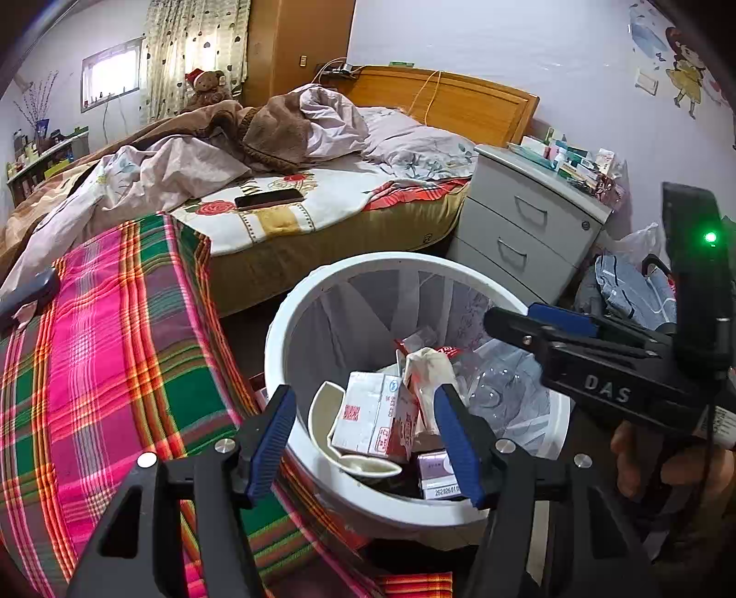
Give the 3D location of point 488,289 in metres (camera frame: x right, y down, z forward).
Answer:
(0.123, -0.028, 0.261)

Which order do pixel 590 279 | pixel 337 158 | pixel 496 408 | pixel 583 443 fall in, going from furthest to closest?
1. pixel 337 158
2. pixel 583 443
3. pixel 590 279
4. pixel 496 408

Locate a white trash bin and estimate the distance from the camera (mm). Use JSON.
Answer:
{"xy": [295, 304], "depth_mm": 210}

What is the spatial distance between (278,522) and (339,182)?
75.5cm

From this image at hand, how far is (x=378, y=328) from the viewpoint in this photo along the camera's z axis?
1.029 feet

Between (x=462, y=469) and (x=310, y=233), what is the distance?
1.794 feet

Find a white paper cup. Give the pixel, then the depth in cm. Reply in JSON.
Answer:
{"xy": [322, 414], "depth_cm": 16.8}

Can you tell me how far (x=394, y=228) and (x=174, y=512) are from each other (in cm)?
70.0

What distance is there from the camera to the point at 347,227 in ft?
1.97

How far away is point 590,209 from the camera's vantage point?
1.503 feet

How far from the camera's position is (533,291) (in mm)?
674

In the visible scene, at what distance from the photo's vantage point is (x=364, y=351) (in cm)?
31.2

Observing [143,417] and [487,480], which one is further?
[143,417]

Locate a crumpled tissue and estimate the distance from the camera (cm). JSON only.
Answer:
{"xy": [428, 368], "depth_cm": 24.1}

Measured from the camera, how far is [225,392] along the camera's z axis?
0.17 m

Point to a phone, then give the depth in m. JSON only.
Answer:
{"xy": [269, 199], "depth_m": 0.586}

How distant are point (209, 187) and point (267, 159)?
0.623 feet

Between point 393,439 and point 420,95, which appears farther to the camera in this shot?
point 420,95

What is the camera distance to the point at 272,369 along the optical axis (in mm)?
169

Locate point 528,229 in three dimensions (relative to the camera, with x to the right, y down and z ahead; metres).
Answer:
(0.422, -0.227, 0.615)

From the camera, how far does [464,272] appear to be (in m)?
0.27
